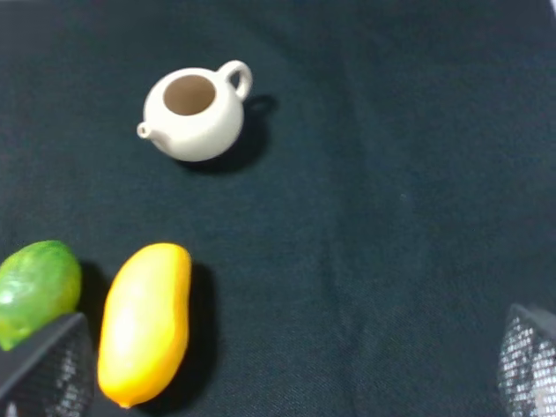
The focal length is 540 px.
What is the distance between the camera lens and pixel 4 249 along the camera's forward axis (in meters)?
0.46

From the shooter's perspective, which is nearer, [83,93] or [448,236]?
[448,236]

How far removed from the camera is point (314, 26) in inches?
23.07

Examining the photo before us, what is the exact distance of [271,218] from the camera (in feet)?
1.55

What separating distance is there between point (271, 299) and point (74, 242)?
0.583ft

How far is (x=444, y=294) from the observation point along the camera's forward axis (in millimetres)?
434

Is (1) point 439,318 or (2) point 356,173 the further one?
(2) point 356,173

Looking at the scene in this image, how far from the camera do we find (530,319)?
10.1cm

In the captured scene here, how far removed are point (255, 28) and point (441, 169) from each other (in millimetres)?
253

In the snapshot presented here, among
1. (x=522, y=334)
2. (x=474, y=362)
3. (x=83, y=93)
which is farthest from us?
(x=83, y=93)

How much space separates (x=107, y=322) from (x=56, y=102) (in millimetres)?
266

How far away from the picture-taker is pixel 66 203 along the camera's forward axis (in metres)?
0.48

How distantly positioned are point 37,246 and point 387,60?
37.8 cm

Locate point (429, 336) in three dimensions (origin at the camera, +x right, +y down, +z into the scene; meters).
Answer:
(0.117, 0.099, 0.418)

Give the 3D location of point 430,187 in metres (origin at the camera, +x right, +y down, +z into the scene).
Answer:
(0.137, -0.019, 0.484)

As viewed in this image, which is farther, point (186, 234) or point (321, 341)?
point (186, 234)

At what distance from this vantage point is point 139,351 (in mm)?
361

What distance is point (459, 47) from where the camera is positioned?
567 millimetres

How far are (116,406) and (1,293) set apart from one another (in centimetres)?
11.5

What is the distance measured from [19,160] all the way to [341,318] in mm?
331

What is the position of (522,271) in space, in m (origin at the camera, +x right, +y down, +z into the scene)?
(0.200, 0.051, 0.443)

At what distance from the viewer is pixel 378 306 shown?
1.412 ft

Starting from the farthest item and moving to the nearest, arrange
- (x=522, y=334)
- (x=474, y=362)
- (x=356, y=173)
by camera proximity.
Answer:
(x=356, y=173) > (x=474, y=362) > (x=522, y=334)
